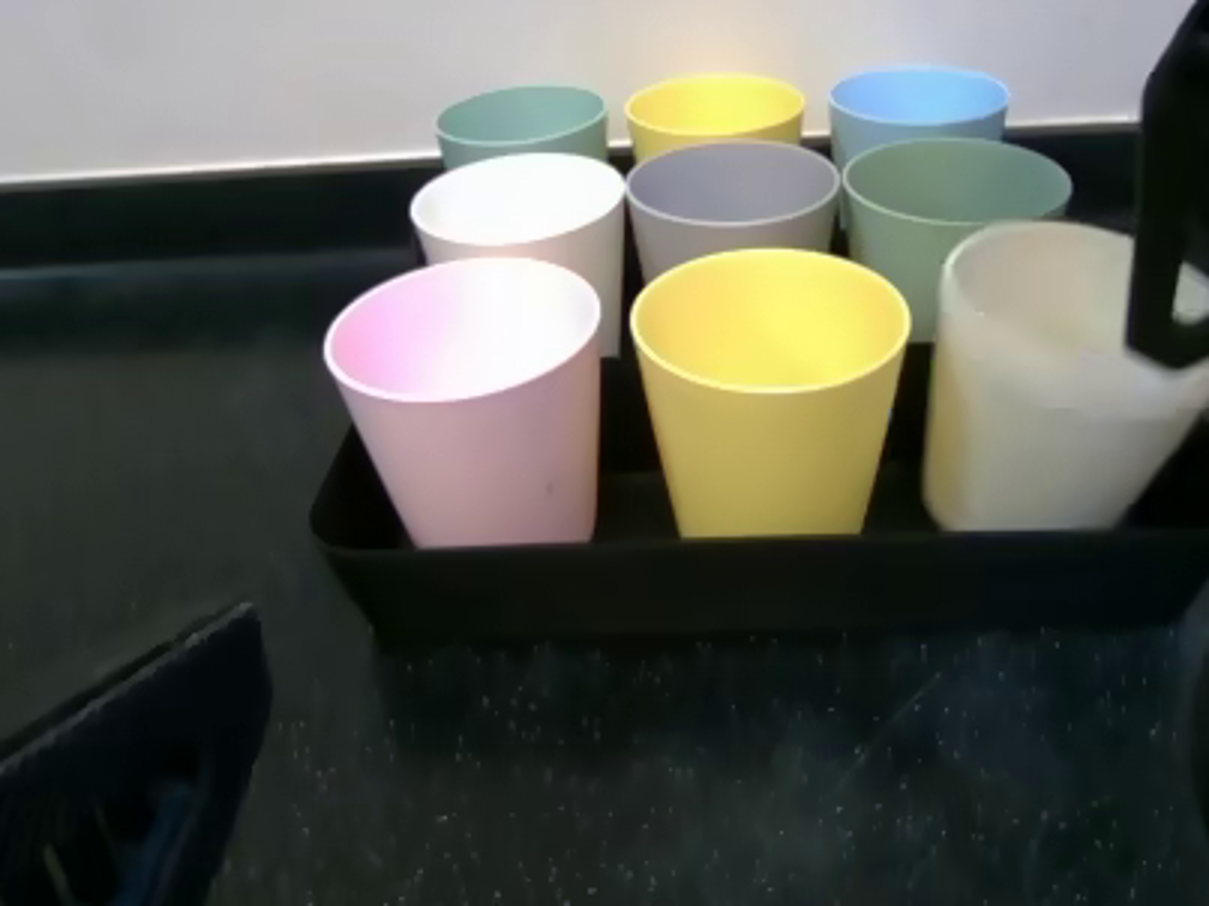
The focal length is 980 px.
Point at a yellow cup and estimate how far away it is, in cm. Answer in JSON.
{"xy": [772, 325], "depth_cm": 30.3}
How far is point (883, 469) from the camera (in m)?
0.340
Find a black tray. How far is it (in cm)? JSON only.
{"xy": [640, 583], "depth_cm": 27.0}
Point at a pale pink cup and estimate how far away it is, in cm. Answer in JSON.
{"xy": [460, 346], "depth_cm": 30.3}
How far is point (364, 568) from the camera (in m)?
0.266
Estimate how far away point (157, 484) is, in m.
0.365
